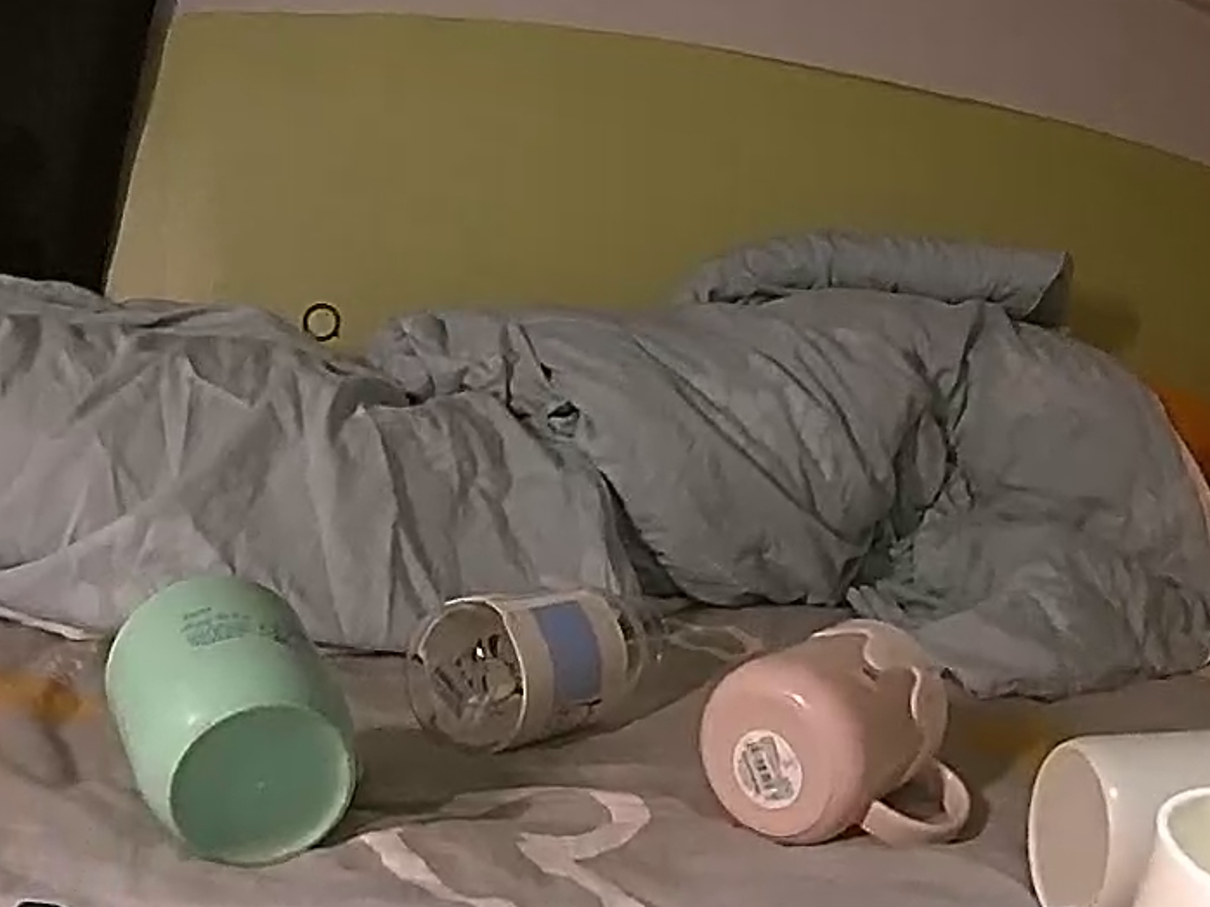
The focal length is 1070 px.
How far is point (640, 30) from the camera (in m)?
1.03
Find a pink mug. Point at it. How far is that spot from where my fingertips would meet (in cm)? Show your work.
Where the fingertips would meet: at (539, 882), depth ≈ 13.1 cm
Pink mug: at (831, 727), depth ≈ 41.3 cm
Forward = object depth - fingertip depth = 41.3 - 13.1 = 28.2 cm
Right of the fingertips ≈ 11.6 cm
Down from the fingertips ≈ 1.4 cm
Straight-line distance = √(forward² + right² + down²) = √(28.2² + 11.6² + 1.4²) = 30.5 cm
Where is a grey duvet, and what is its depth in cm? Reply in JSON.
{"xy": [852, 420], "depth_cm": 82.5}
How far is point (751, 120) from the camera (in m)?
1.07
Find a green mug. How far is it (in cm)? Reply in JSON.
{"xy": [224, 703], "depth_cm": 35.6}
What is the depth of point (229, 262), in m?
1.03
